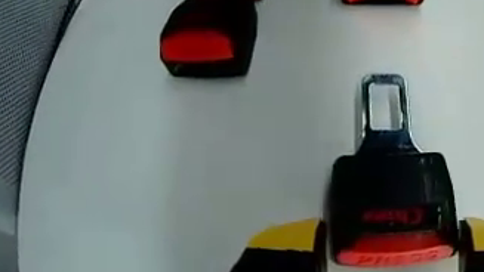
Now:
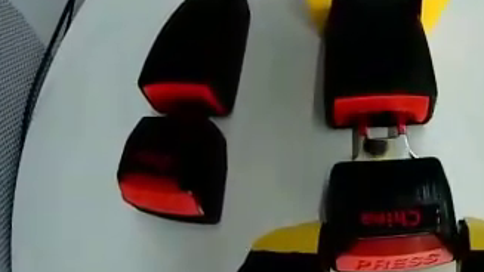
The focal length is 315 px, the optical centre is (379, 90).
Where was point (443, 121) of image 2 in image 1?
[436, 9]
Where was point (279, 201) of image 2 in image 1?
[297, 61]
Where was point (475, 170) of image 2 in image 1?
[464, 46]
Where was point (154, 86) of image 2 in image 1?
out of view
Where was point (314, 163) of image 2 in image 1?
[329, 32]
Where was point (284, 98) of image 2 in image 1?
out of view
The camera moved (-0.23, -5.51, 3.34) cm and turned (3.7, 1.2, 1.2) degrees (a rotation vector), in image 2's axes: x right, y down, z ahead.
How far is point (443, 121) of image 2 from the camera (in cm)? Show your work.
Match in image 1: (436, 9)
Lens distortion: small
Corrected for the turn = (436, 9) rotated by (-3.7, -1.2, -1.2) degrees = (427, 30)
Parallax in y = 30 - 121 = -91 px
Pixels from centre = 30 - 90 = -60 px
Depth = (focal length · move down - pixels from centre · move ahead) / parallax = (315 · (-5.51) - (-60) · 3.34) / (-91) = (-1735.65 - (-200.4)) / (-91) = -1535.25 / (-91) = 16.9 cm
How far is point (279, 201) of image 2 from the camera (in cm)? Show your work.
Match in image 1: (297, 61)
Lens distortion: too large to triangulate
Depth by eye ≈ 13.2 cm
